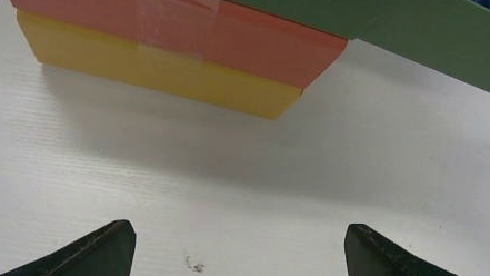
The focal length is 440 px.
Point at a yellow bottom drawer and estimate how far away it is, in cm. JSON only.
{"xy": [66, 46], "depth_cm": 29.4}
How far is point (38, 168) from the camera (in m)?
0.32
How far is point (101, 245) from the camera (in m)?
0.12
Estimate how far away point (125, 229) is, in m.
0.14
